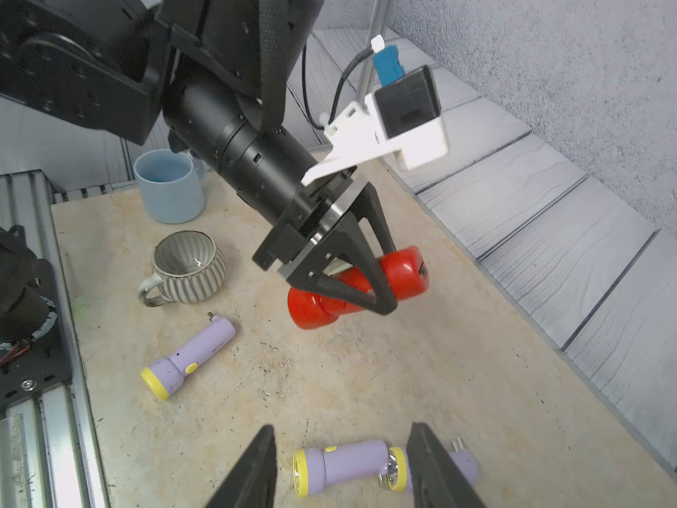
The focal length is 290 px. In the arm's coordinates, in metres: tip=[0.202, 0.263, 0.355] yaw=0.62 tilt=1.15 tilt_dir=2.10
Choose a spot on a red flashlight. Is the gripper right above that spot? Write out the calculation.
Red flashlight: at (315, 311)
Spot straight below the gripper: (289, 493)
Offset right in the picture ≈ -0.004 m
Offset up in the picture ≈ 0.111 m
Picture right, in the arm's axes = (cos(yaw), sin(yaw)) = (cos(0.62), sin(0.62)) = (0.814, 0.581)
Picture up, in the arm's axes = (-sin(yaw), cos(yaw)) = (-0.581, 0.814)
Move = offset right × picture right + offset up × picture up = -0.004 × (0.814, 0.581) + 0.111 × (-0.581, 0.814) = (-0.068, 0.088) m
Goal = tip + move = (0.202, 0.263) + (-0.068, 0.088) = (0.134, 0.351) m
Length of the move = √((-0.068)² + 0.088²) = 0.111 m
Lined up (within 0.02 m)? 0.111 ≥ 0.02, so no
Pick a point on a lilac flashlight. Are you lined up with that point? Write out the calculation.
Lilac flashlight: at (165, 373)
Spot straight below the gripper: (289, 493)
Offset right in the picture ≈ -0.171 m
Offset up in the picture ≈ 0.108 m
Picture right, in the arm's axes = (cos(yaw), sin(yaw)) = (cos(0.62), sin(0.62)) = (0.814, 0.581)
Picture up, in the arm's axes = (-sin(yaw), cos(yaw)) = (-0.581, 0.814)
Move = offset right × picture right + offset up × picture up = -0.171 × (0.814, 0.581) + 0.108 × (-0.581, 0.814) = (-0.202, -0.011) m
Goal = tip + move = (0.202, 0.263) + (-0.202, -0.011) = (0.000, 0.252) m
Length of the move = √((-0.202)² + (-0.011)²) = 0.202 m
Lined up (within 0.02 m)? 0.202 ≥ 0.02, so no
